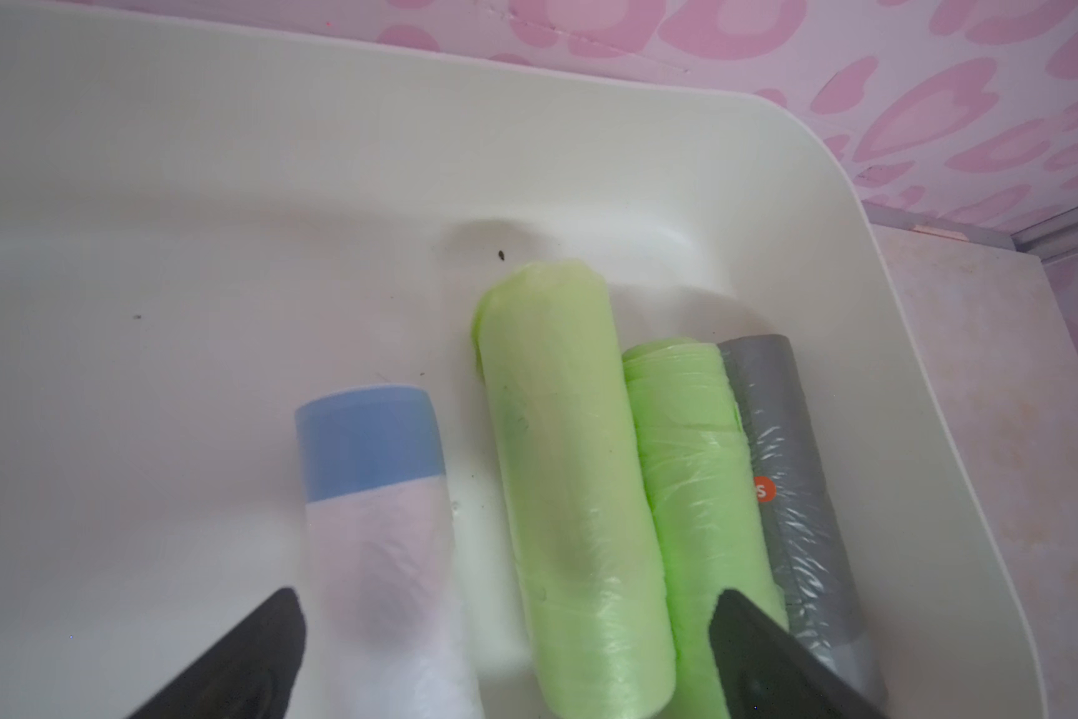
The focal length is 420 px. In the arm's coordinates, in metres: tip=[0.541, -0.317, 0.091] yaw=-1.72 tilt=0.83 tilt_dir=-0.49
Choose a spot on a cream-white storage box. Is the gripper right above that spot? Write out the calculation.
Cream-white storage box: at (375, 130)
Where the gripper would land: (465, 586)
Gap right in the picture ≈ -0.040 m
Gap up in the picture ≈ 0.136 m
Picture right, in the arm's axes = (cos(yaw), sin(yaw)) = (cos(-1.72), sin(-1.72)) = (-0.149, -0.989)
Picture up, in the arm's axes = (-sin(yaw), cos(yaw)) = (0.989, -0.149)
Move = gap right · picture right + gap up · picture up = -0.040 · (-0.149, -0.989) + 0.136 · (0.989, -0.149) = (0.140, 0.019) m
New position = tip + move = (0.541, -0.317) + (0.140, 0.019) = (0.681, -0.298) m
Length of the move = √(0.140² + 0.019²) = 0.141 m
Lined up (within 0.02 m)? 0.141 ≥ 0.02, so no
